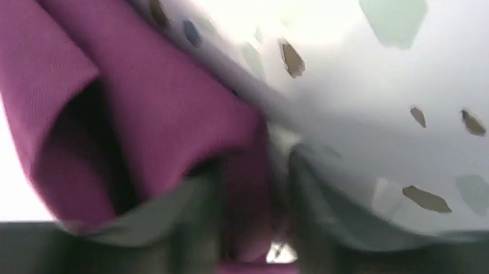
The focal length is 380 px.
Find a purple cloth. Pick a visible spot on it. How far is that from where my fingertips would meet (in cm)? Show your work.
Where the fingertips would meet: pixel (254, 159), depth ≈ 14.9 cm
Purple cloth: pixel (83, 66), depth ≈ 12.6 cm
Forward = object depth - fingertip depth = 12.6 - 14.9 = -2.3 cm
Right of the fingertips ≈ -5.8 cm
Down from the fingertips ≈ -3.4 cm
Total distance = √(forward² + right² + down²) = √((-2.3)² + (-5.8)² + (-3.4)²) = 7.1 cm
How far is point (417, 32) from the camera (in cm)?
7.0
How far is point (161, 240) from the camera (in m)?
0.065
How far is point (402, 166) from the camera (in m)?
0.100
